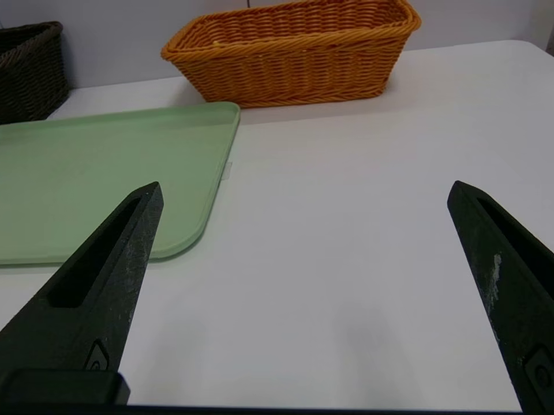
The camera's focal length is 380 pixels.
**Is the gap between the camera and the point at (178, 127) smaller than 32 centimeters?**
No.

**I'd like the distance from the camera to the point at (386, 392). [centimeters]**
18.8 centimeters.

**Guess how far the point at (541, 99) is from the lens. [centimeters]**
40.3 centimeters.

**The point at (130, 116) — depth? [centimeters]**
49.5 centimeters.

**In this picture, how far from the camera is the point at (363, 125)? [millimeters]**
406 millimeters.

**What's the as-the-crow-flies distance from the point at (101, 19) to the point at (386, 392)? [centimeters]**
63.1 centimeters.

